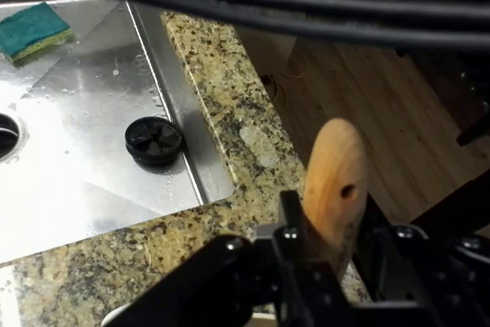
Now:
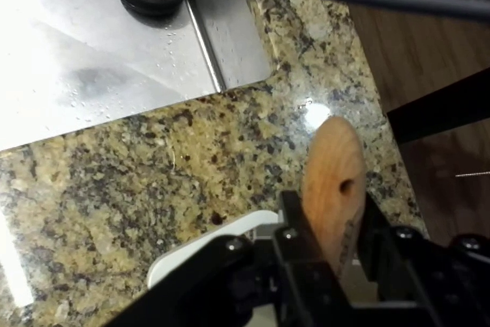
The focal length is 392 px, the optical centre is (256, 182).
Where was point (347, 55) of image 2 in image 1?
[292, 176]
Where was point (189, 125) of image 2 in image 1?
[163, 234]
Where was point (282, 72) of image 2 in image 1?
[239, 191]
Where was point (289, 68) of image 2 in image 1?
[245, 189]
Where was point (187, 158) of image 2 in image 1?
[160, 259]
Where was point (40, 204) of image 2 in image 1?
[42, 296]
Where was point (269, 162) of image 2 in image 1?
hidden
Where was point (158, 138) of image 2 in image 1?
[138, 244]
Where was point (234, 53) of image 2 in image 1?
[213, 185]
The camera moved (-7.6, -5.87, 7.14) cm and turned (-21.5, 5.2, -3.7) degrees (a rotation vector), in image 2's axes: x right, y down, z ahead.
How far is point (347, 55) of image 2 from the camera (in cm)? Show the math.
Same point in image 1: (292, 176)
Lens distortion: small
Corrected for the turn = (292, 176) rotated by (21.5, -5.2, 3.7) degrees = (263, 22)
Shift in x = 263 - 347 = -84 px
Pixels from centre = 263 - 256 = 7 px
Depth = (focal length × move right - pixels from centre × move ahead) / shift = (392 × (-7.6) - 7 × 7.14) / (-84) = (-2979.2 - 49.98) / (-84) = -3029.18 / (-84) = 36.1 cm
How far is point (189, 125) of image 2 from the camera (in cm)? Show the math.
Same point in image 1: (163, 234)
Lens distortion: small
Corrected for the turn = (163, 234) rotated by (21.5, -5.2, 3.7) degrees = (123, 76)
Shift in x = 123 - 189 = -66 px
Pixels from centre = 123 - 256 = -133 px
Depth = (focal length × move right - pixels from centre × move ahead) / shift = (392 × (-7.6) - (-133) × 7.14) / (-66) = (-2979.2 - (-949.62)) / (-66) = -2029.58 / (-66) = 30.8 cm
